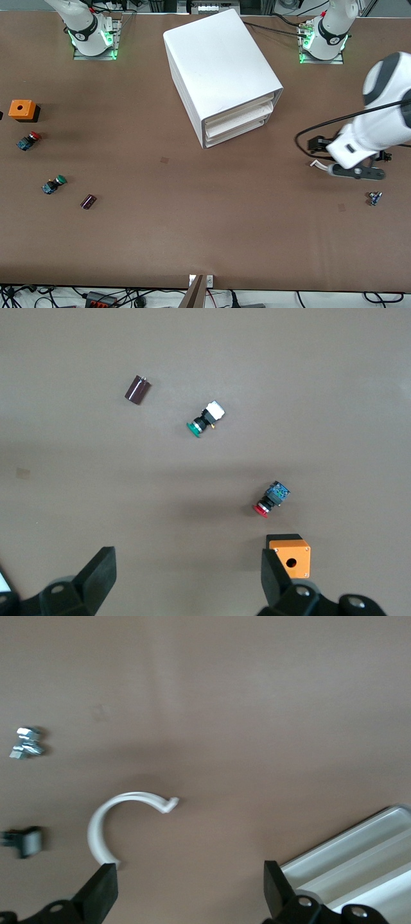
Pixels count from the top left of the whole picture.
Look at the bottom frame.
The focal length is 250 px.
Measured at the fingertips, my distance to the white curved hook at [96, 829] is thirty-four centimetres.
